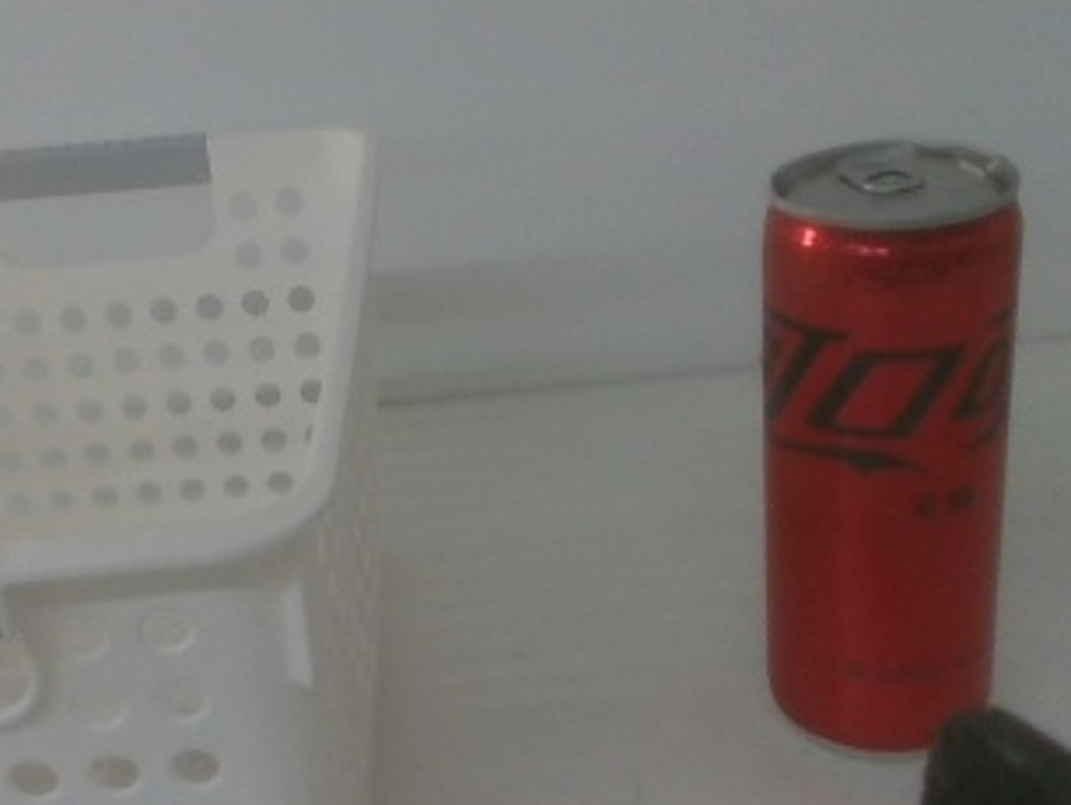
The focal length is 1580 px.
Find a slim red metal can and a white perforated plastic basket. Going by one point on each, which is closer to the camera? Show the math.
Slim red metal can: pixel (887, 453), depth ≈ 35.2 cm
White perforated plastic basket: pixel (162, 470), depth ≈ 53.5 cm
Depths: 35.2 < 53.5
Answer: slim red metal can
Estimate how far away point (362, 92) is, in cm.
58.7
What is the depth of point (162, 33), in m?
0.575
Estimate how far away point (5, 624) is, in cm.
26.1
